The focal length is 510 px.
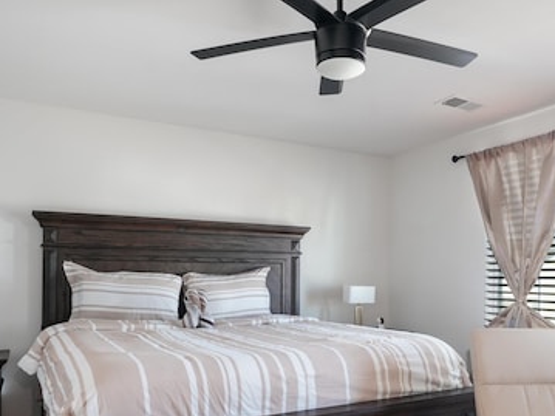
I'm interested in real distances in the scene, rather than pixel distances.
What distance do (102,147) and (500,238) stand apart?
3389 mm

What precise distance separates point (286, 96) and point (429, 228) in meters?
2.06

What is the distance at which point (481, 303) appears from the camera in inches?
168

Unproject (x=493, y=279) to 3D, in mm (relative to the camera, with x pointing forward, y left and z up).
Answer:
(4207, -1896, -617)

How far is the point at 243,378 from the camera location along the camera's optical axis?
2263 millimetres

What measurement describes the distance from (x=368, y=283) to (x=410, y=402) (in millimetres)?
2913

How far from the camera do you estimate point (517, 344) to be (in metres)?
2.42

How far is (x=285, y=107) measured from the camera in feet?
13.8

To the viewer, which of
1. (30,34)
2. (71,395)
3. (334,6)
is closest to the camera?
(71,395)

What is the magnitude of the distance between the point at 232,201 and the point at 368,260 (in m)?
1.65

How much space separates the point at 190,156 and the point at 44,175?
47.0 inches

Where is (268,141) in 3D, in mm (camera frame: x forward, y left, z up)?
(5145, 72, 637)

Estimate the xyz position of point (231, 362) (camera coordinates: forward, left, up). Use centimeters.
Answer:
(230, 21, -72)

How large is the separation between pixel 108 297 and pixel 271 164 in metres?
2.04

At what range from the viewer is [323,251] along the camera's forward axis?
5.26 meters

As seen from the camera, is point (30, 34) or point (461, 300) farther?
point (461, 300)

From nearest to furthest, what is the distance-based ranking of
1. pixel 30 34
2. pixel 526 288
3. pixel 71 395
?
pixel 71 395
pixel 30 34
pixel 526 288

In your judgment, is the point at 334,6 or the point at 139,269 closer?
the point at 334,6

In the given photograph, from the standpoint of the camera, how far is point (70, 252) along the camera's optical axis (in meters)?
4.17

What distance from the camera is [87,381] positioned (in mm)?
2065

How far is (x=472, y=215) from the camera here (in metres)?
4.48

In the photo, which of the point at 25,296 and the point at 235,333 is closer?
the point at 235,333

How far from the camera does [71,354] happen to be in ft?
8.10
